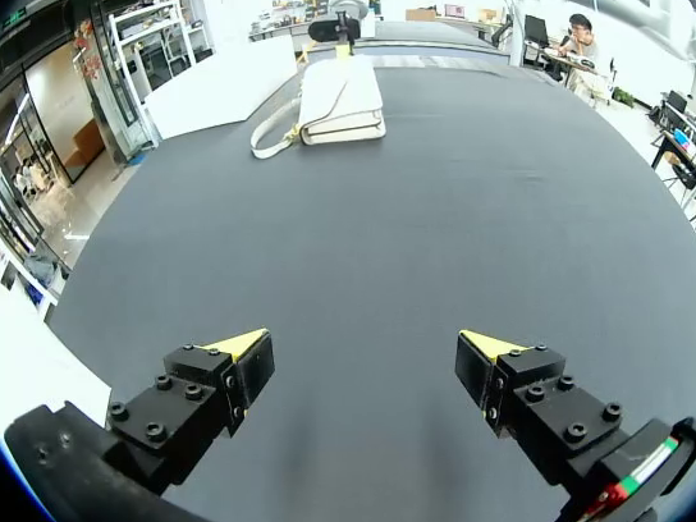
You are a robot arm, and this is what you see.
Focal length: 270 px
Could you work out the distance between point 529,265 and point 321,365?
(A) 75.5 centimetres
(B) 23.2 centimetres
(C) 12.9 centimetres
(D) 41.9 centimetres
(B)
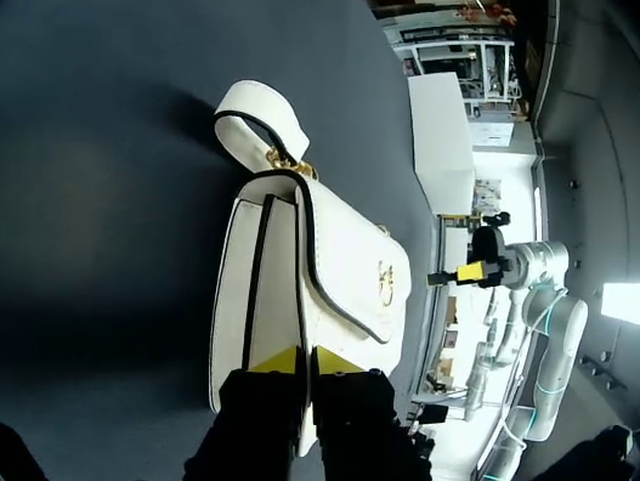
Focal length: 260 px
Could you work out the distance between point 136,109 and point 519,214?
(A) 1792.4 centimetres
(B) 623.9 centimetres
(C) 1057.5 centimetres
(B)
